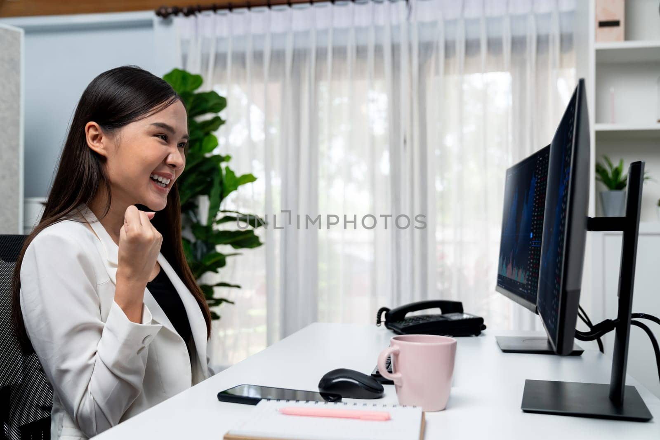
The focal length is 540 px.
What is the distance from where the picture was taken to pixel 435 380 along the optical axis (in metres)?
0.71

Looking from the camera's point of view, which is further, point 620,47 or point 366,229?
point 366,229

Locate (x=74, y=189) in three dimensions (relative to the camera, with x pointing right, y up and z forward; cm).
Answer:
(-54, 6, 114)

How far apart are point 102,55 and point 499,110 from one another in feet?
7.91

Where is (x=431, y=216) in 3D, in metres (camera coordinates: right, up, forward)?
(0.55, 0.02, 2.93)

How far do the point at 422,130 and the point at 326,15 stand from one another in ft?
2.80

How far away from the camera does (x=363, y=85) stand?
3.05 metres

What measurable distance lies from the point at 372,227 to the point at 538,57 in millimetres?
1263

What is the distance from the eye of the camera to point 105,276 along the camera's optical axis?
1.05 m

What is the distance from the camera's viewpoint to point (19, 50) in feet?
9.41

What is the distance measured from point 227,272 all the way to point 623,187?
2085mm

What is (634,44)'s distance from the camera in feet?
7.59

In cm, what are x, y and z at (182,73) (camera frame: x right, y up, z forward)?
(-79, 79, 291)

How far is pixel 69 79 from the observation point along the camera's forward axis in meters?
3.41

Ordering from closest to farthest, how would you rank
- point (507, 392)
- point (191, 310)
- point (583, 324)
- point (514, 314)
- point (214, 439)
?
point (214, 439), point (507, 392), point (191, 310), point (583, 324), point (514, 314)

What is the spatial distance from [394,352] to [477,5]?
105 inches

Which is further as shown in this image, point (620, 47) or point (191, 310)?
point (620, 47)

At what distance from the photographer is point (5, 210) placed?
283cm

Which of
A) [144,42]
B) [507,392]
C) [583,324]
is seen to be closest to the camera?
[507,392]

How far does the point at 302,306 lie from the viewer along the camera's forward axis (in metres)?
3.04

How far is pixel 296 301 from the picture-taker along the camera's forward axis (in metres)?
3.08

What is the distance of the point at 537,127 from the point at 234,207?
173 centimetres

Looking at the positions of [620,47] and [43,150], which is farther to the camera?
[43,150]
